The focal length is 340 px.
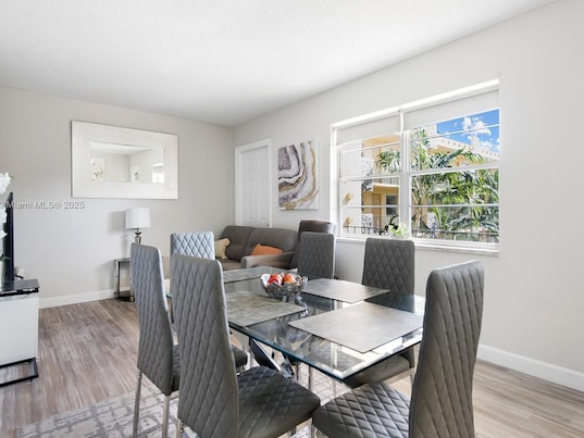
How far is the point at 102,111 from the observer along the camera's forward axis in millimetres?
4525

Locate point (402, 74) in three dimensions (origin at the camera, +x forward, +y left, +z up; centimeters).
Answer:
(318, -106, 139)

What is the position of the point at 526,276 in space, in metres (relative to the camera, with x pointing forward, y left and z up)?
(2.50, -1.72, -0.42)

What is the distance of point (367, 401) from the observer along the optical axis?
51.7 inches

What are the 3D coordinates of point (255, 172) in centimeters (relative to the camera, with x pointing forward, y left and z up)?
(545, 60, 77)

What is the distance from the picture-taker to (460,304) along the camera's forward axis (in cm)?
99

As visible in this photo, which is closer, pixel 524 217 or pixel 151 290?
pixel 151 290

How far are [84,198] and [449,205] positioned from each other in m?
4.37

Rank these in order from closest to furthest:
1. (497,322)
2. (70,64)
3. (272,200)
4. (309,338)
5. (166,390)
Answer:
1. (309,338)
2. (166,390)
3. (497,322)
4. (70,64)
5. (272,200)

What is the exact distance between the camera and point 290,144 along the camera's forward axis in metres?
4.59

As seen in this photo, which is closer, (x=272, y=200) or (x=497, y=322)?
(x=497, y=322)

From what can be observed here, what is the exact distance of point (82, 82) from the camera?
3707 mm

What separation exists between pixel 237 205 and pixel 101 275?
2.26 meters

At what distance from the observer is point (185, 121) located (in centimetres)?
529

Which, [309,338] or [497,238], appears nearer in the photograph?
[309,338]

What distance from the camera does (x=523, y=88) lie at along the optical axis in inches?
96.2

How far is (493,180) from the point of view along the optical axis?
2775 mm

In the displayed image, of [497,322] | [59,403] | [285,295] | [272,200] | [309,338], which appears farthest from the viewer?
[272,200]

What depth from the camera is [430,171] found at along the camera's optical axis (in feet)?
10.4

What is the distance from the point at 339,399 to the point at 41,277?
4320mm

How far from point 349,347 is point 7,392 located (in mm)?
2482

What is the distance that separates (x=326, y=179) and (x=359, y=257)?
3.32 feet

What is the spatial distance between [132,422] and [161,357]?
0.76m
